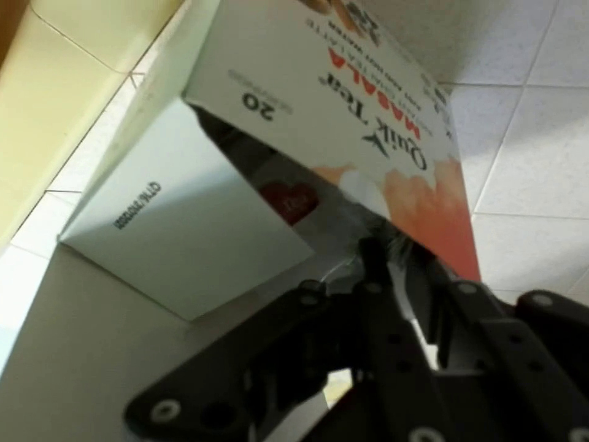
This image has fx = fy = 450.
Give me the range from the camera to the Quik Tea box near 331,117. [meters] 0.138 meters
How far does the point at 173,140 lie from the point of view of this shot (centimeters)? 11.8 centimeters
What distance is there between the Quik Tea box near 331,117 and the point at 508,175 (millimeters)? 197 millimeters
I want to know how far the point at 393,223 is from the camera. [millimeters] 133 millimeters
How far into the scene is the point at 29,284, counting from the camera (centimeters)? 51.0 centimeters
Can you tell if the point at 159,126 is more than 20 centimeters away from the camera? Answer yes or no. no
